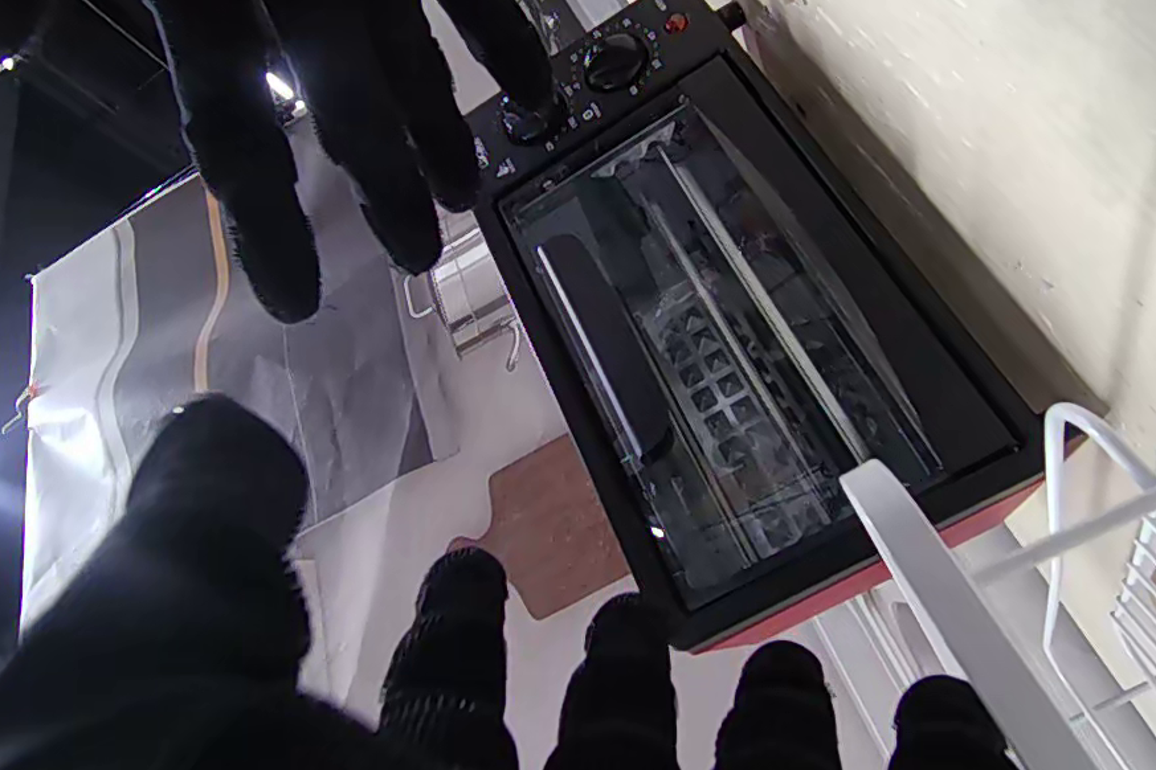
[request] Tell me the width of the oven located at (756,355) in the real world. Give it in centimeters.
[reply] Close to 16.8cm.
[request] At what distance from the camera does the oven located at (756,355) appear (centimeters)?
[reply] The oven located at (756,355) sits about 33.6cm away.
